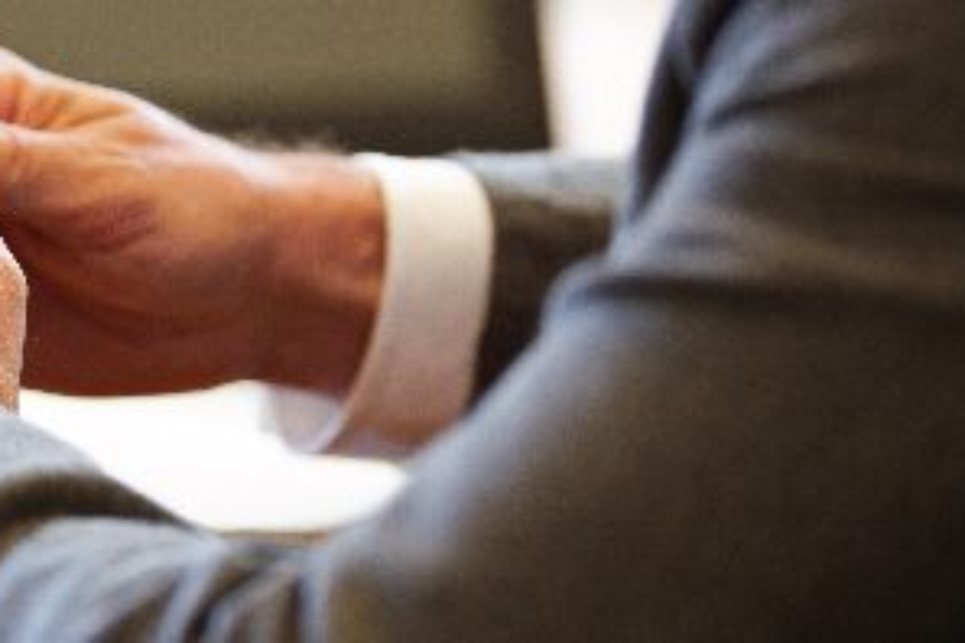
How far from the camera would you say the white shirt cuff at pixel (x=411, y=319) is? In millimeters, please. Its depth is about 1024 mm.
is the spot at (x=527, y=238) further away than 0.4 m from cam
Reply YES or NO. YES
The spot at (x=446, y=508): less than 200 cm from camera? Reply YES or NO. YES
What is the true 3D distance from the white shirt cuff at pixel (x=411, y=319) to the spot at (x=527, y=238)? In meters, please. Best guess: 0.037 m.
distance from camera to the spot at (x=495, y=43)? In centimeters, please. I'd say 125.0 cm.
